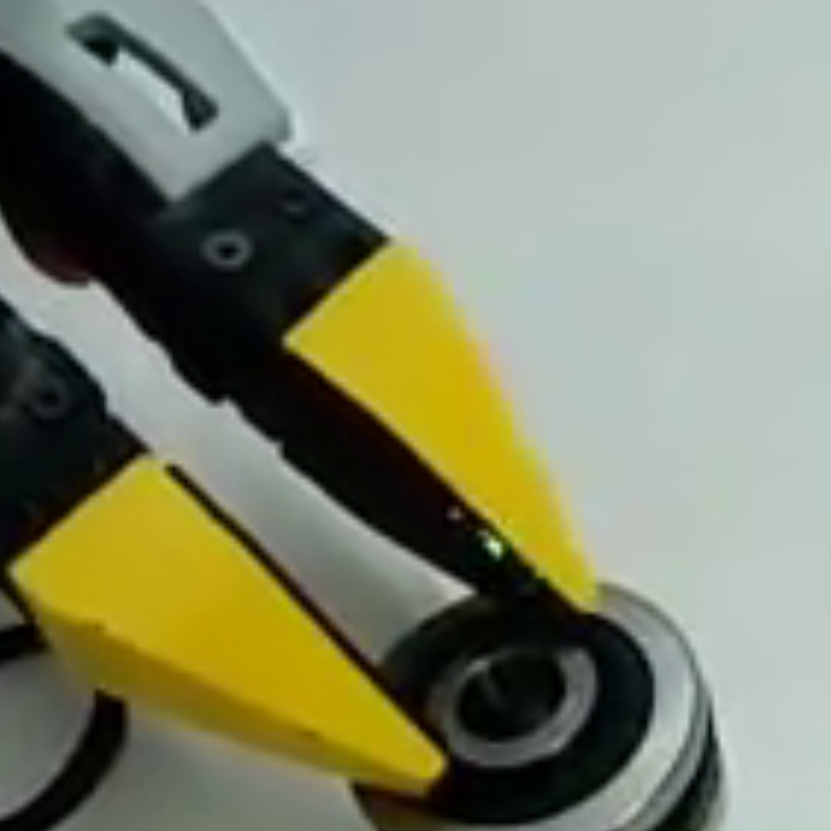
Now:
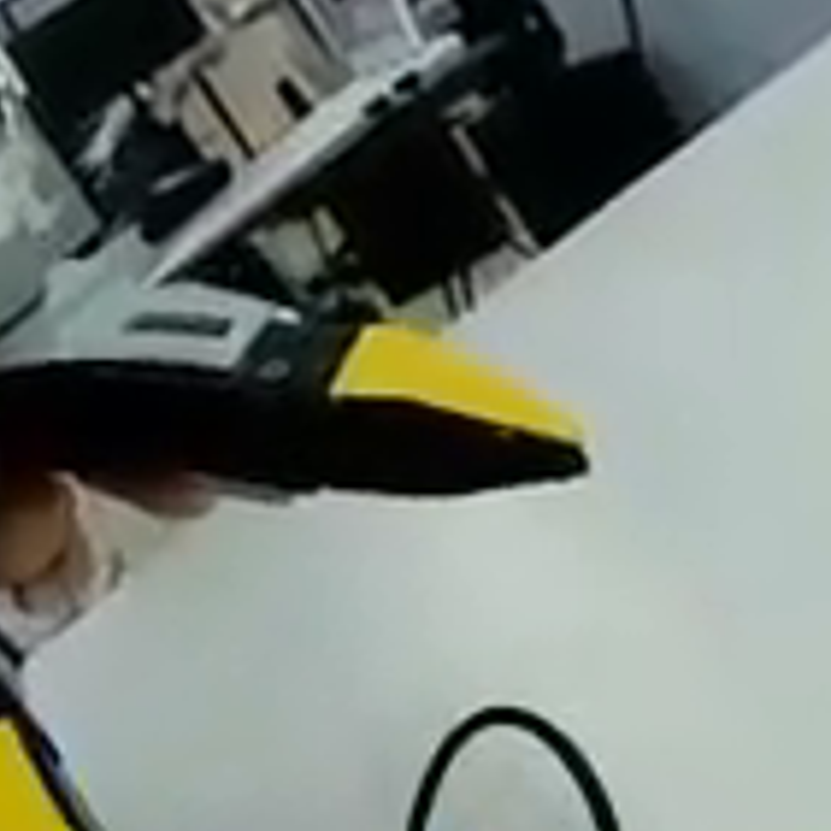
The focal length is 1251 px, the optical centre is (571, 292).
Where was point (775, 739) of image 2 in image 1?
hidden
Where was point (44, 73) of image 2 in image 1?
out of view
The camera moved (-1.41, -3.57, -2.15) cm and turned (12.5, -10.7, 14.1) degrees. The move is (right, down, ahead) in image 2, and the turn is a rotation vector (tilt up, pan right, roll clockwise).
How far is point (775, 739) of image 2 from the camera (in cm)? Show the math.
Match in image 1: hidden, so can't triangulate
Estimated depth ≈ 25.4 cm
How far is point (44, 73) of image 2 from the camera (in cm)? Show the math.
Match in image 1: out of view, so can't triangulate
Estimated depth ≈ 352.6 cm
